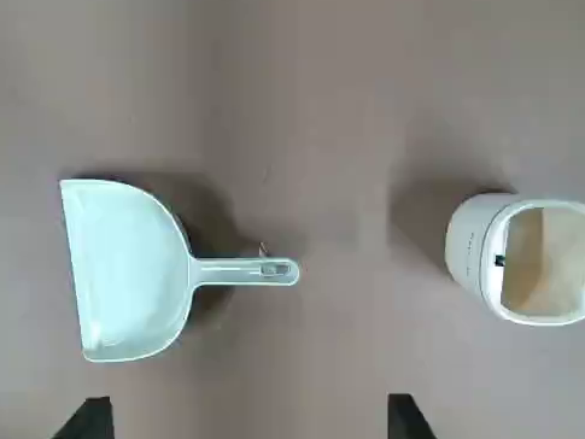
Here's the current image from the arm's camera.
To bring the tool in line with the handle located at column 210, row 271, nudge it left.
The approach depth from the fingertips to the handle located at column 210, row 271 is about 0.391 m.
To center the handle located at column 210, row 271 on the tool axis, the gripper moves 0.075 m to the left and 0.034 m down.
